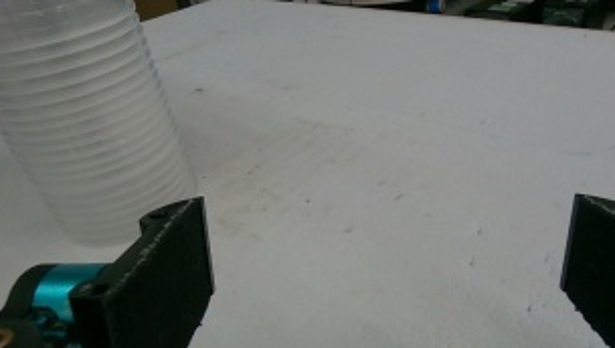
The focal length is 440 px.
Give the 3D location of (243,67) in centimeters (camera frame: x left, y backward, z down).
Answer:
(5.5, -39.7, -9.3)

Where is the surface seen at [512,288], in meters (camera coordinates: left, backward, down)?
(-0.077, -0.157, 0.043)

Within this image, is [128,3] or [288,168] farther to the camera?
[288,168]

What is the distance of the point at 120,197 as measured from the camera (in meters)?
0.202

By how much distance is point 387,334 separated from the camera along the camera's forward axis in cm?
14.8

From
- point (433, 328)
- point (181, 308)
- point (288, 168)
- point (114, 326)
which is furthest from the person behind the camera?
point (288, 168)

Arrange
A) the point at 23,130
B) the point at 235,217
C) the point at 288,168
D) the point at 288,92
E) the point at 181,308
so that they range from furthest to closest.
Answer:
the point at 288,92
the point at 288,168
the point at 235,217
the point at 23,130
the point at 181,308

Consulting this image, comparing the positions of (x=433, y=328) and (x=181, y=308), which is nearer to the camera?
(x=181, y=308)

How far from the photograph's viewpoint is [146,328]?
0.071 metres

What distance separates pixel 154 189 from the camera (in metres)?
0.210

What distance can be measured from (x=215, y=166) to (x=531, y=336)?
18.5cm

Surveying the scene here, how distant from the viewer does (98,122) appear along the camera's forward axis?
0.186m

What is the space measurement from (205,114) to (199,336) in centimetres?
19.7

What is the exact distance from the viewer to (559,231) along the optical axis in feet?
0.583

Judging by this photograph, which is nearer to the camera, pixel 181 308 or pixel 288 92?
pixel 181 308

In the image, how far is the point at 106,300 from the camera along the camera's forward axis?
0.062 metres

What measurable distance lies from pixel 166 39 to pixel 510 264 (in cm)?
46.1

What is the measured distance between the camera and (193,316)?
0.089 m

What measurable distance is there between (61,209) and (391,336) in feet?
0.516

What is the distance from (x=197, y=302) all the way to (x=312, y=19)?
18.18 inches

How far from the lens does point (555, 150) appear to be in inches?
8.92

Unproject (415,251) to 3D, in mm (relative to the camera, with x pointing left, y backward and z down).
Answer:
(-45, -180, 33)

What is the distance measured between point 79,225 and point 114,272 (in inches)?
6.24
